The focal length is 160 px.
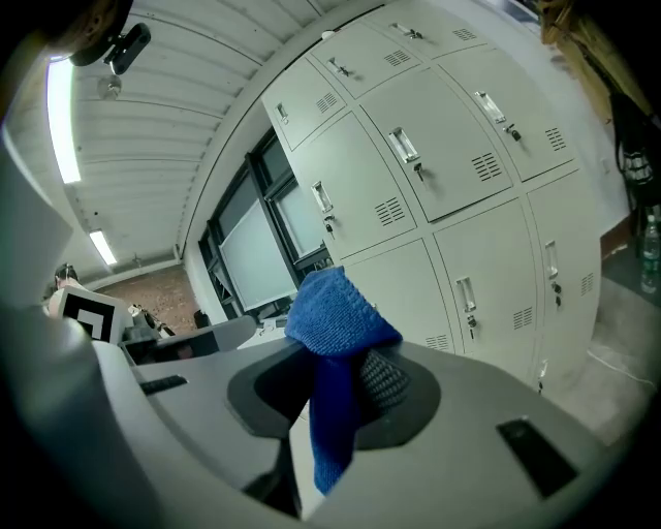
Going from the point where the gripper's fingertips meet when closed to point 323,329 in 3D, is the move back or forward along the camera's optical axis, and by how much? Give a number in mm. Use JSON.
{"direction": "back", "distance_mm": 26}

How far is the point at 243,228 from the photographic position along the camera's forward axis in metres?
2.084

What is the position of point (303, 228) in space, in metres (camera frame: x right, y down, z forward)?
(-0.318, -0.326, 1.596)

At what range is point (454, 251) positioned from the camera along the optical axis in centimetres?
36.1

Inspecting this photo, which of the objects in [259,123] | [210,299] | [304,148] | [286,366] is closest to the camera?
[286,366]

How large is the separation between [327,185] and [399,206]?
242 mm

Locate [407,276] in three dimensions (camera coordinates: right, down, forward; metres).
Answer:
(0.221, 0.049, 0.440)

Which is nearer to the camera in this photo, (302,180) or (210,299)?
(302,180)

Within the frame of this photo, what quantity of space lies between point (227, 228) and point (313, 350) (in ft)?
10.116

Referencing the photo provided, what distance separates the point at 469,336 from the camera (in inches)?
14.77

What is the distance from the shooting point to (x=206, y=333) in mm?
110

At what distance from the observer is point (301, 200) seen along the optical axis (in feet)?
5.007

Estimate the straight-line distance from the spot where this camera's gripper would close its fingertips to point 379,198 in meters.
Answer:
0.419

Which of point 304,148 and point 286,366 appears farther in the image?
point 304,148

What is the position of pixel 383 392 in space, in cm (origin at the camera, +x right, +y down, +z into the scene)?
(2.6, 6.9, 6.5)

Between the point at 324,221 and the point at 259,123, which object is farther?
the point at 259,123

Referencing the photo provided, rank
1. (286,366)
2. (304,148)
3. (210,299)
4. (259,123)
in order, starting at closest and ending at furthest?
(286,366) → (304,148) → (259,123) → (210,299)

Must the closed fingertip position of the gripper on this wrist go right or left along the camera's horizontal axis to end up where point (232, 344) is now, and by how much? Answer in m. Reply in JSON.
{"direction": "left", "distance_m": 0.096}

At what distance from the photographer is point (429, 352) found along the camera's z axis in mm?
67

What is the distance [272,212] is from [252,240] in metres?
0.629

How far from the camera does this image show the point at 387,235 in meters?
0.441

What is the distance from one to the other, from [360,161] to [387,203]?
0.500ft

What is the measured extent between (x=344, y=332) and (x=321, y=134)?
60.7cm

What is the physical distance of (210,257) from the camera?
9.844 feet

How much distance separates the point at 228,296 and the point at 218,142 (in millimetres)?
2972

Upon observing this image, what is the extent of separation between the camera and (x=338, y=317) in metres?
0.077

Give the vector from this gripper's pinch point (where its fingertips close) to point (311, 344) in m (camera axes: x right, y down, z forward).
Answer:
(-0.005, -0.006, -0.026)
